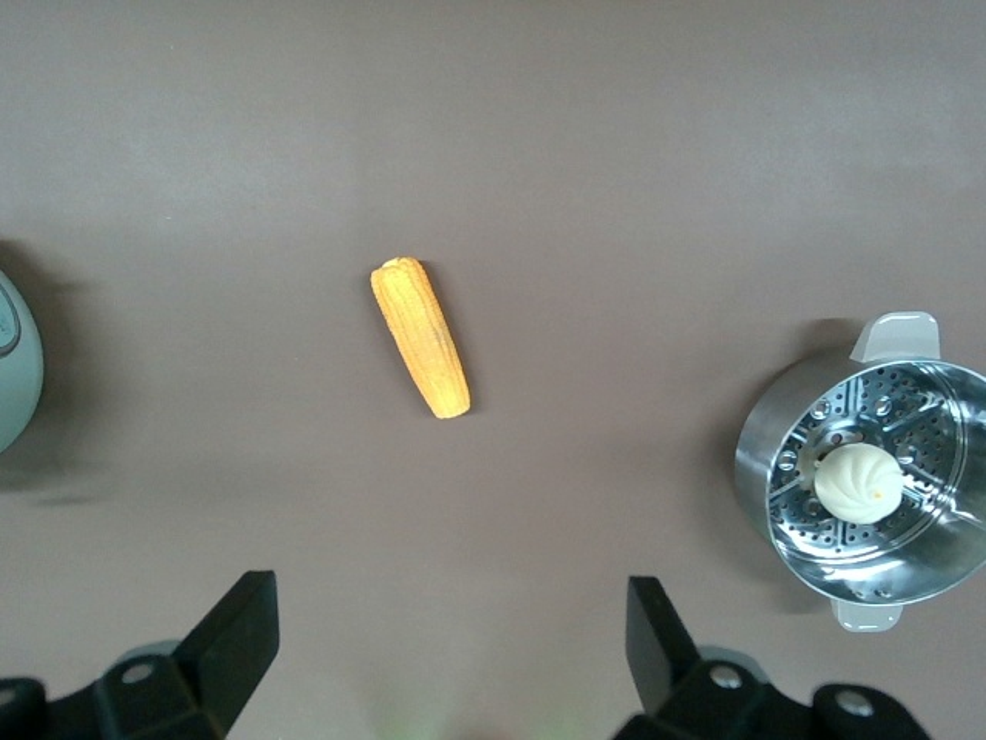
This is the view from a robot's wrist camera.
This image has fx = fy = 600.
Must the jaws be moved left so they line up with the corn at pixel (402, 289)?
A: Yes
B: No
A
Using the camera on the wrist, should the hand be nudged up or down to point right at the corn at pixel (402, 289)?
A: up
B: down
A
